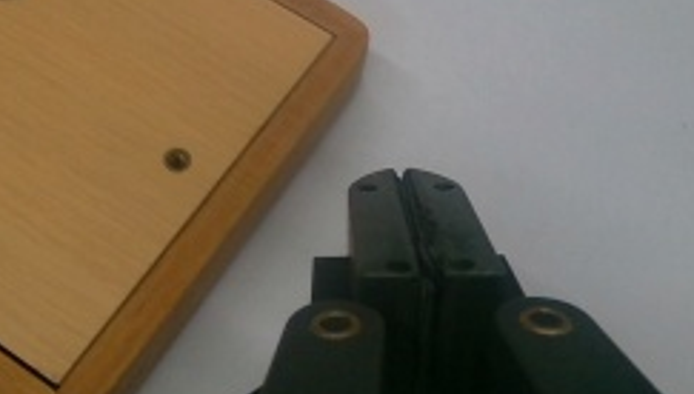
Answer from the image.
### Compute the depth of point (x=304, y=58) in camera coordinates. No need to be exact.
Roughly 17 cm.

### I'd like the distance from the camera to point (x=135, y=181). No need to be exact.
Roughly 15 cm.

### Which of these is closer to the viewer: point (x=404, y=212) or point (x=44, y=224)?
Point (x=404, y=212).

